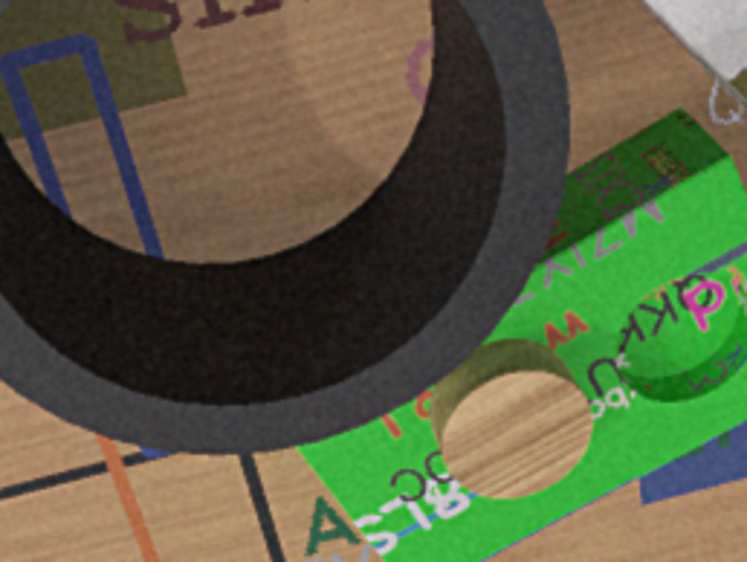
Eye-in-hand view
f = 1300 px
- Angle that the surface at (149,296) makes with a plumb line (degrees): 0
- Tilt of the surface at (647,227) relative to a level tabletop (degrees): 1
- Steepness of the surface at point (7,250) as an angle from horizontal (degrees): 90
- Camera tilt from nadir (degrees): 30
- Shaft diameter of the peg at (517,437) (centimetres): 3
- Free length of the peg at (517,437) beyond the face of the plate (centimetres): 1
